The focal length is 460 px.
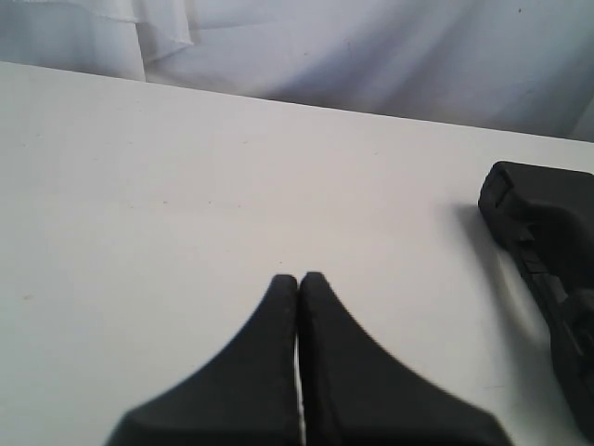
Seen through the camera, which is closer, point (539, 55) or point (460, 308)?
point (460, 308)

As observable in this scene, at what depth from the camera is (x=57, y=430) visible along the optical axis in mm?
264

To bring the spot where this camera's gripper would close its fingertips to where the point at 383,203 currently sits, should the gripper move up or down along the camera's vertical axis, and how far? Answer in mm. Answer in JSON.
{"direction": "up", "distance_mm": 30}

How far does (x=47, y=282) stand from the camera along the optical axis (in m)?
0.35

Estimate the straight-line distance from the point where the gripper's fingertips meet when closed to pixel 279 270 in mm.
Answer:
268

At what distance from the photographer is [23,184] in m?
0.46

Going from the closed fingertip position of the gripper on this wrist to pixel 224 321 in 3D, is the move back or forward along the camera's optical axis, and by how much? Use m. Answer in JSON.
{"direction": "forward", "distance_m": 0.217}

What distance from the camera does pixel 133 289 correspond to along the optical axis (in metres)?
0.36

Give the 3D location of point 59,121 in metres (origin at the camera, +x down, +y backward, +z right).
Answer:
(-0.101, -0.574, -0.293)

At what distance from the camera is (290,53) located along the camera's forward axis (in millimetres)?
840

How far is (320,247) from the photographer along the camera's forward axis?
0.42m

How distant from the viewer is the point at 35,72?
694 mm

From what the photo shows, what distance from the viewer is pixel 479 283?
0.40 m

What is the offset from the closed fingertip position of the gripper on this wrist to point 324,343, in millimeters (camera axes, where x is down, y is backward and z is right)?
(-7, 39, 3)

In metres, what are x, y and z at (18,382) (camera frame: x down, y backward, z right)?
(0.112, -0.286, -0.172)

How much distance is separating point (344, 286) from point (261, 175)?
0.18 m

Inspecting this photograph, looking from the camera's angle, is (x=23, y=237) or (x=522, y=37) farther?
(x=522, y=37)

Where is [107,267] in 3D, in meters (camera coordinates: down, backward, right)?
(0.053, -0.374, -0.153)

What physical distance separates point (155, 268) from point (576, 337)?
308 mm

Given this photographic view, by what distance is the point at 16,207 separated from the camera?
1.400ft

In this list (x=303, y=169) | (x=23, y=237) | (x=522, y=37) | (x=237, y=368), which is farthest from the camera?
(x=522, y=37)

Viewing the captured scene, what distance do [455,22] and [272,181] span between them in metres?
0.51

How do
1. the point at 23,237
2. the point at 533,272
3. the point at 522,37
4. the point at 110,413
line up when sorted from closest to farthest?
the point at 110,413, the point at 533,272, the point at 23,237, the point at 522,37

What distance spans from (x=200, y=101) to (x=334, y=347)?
0.63m

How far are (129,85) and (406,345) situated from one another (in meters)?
0.56

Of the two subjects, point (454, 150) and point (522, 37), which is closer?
point (454, 150)

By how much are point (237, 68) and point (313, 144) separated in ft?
1.18
